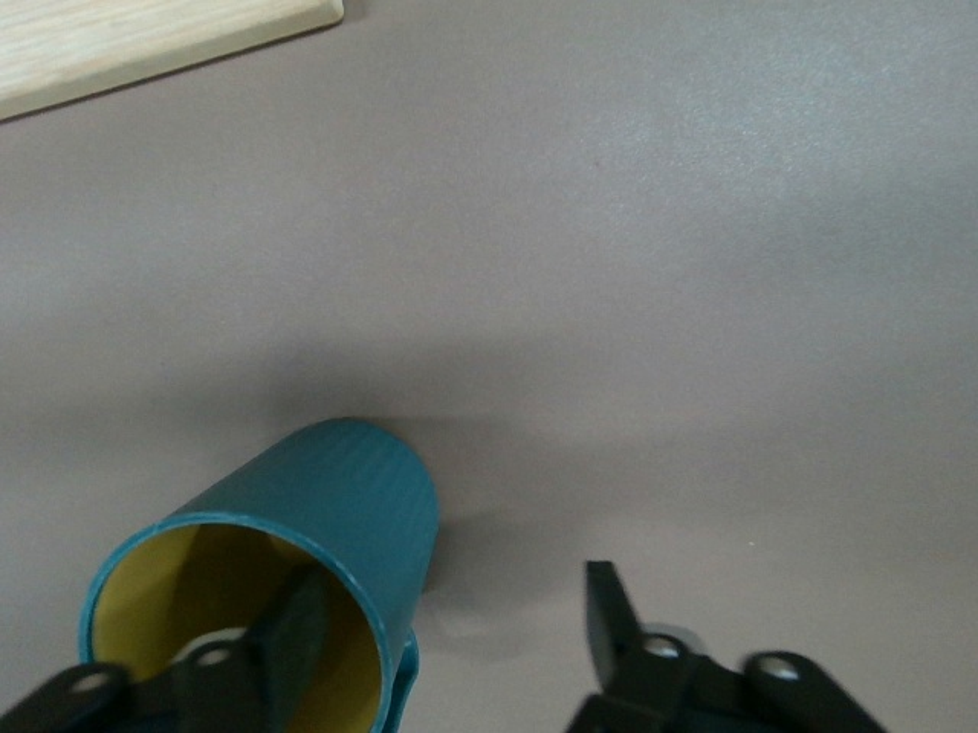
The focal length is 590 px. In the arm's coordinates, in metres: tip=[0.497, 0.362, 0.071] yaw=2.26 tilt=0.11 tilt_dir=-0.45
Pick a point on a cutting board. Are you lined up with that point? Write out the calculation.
Cutting board: pixel (66, 49)
Going straight down, the gripper lands at: (481, 492)
Error right in the image ≈ -0.143 m
Error up in the image ≈ 0.165 m
Image right, in the arm's axes = (cos(yaw), sin(yaw)) = (cos(2.26), sin(2.26)) = (-0.636, 0.772)
Image up, in the arm's axes = (-sin(yaw), cos(yaw)) = (-0.772, -0.636)
Move = error right × image right + error up × image up = -0.143 × (-0.636, 0.772) + 0.165 × (-0.772, -0.636) = (-0.036, -0.215) m
Goal = tip + move = (0.497, 0.362) + (-0.036, -0.215) = (0.461, 0.147) m
Distance to move = √((-0.036)² + (-0.215)²) = 0.218 m
Lined up (within 0.02 m)? 0.218 ≥ 0.02, so no
